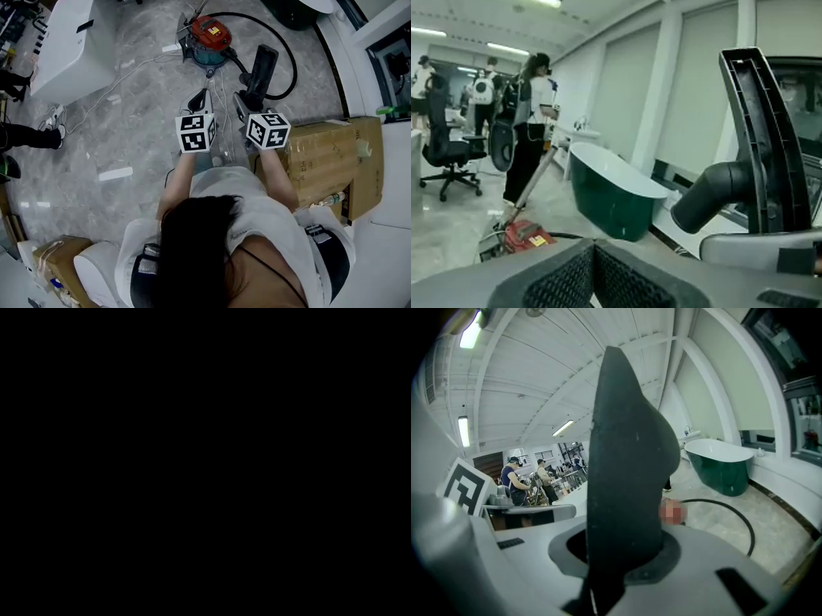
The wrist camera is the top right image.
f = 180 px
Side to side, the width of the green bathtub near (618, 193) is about 99 centimetres.
